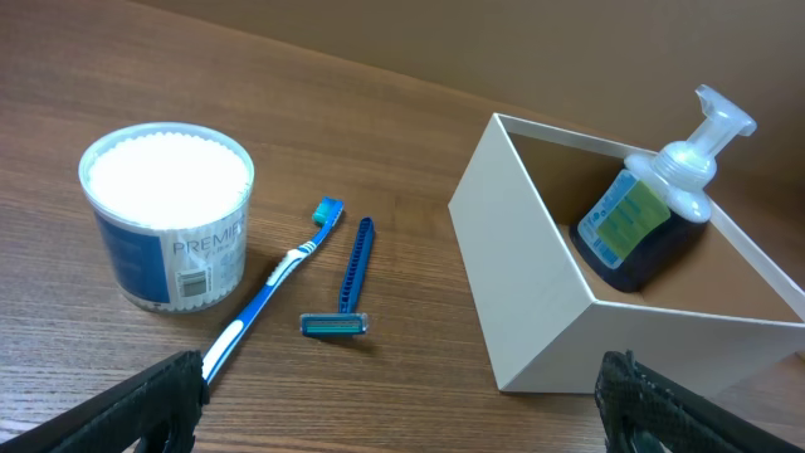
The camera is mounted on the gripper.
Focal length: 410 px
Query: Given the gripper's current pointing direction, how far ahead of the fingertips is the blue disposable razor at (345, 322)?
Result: roughly 5.1 in
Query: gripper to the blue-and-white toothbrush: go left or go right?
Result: left
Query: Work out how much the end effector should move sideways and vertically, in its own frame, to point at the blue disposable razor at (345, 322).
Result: 1.4 in left, 3.6 in down
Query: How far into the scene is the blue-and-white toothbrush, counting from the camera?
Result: roughly 13.1 in
